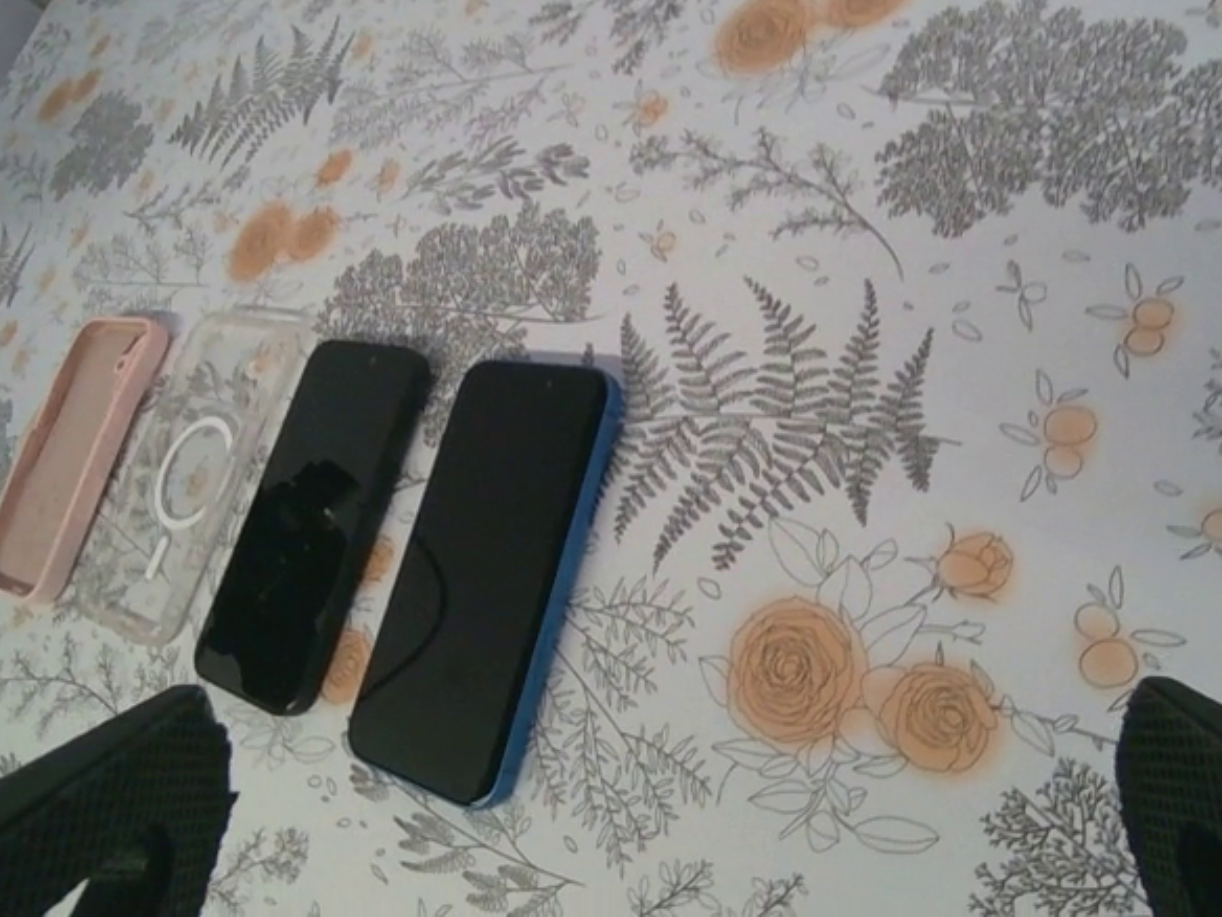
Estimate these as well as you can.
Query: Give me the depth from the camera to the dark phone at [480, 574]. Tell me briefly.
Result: It's about 301 mm away.
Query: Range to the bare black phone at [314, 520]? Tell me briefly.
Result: Approximately 352 mm.
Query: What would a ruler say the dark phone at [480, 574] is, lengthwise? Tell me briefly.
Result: I'd put the dark phone at [480, 574] at 146 mm.
